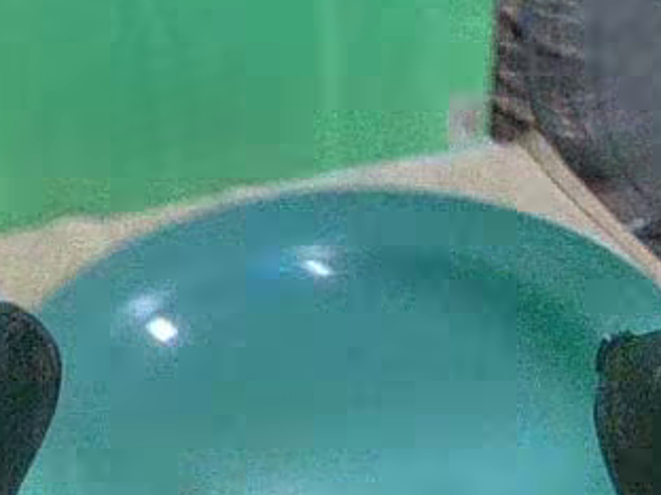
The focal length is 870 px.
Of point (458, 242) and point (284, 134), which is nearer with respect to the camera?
point (458, 242)

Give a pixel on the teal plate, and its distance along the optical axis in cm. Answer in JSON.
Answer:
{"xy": [342, 451], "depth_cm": 27.2}

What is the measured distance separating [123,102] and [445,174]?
0.166 meters

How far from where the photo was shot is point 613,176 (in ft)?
2.346

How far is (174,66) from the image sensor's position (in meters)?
0.409

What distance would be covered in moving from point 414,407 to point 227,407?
0.205 feet

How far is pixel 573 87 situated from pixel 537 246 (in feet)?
1.237

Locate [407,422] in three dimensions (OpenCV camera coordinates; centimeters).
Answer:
(2.5, 5.7, 28.2)

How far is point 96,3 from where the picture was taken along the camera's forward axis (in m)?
0.385

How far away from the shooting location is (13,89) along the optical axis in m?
0.394

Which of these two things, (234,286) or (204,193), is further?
(204,193)

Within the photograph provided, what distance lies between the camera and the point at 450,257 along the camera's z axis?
339 mm

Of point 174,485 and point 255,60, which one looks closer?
point 174,485

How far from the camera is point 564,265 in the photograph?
0.308m

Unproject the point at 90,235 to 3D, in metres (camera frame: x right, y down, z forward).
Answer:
(-0.120, -0.006, 0.422)

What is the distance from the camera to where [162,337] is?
315 mm

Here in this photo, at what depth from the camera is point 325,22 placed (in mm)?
418

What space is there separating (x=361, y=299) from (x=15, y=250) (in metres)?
0.185
